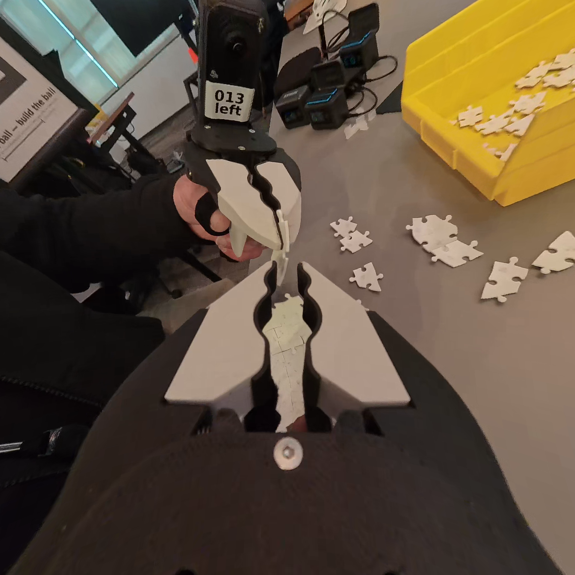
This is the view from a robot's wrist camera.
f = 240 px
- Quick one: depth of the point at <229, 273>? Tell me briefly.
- The range from the camera to the point at <229, 273> is 1.531 m.
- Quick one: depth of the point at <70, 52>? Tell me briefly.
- The range from the camera to the point at <70, 52> is 3.702 m.
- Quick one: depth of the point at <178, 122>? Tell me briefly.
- The range from the camera to the point at <178, 122> is 3.993 m.
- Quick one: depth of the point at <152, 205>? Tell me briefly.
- The range from the camera to the point at <152, 205> is 0.287 m.
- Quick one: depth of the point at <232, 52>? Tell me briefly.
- The range from the camera to the point at <232, 52> is 0.171 m.
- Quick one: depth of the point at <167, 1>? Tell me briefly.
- The range from the camera to the point at <167, 1> is 2.398 m.
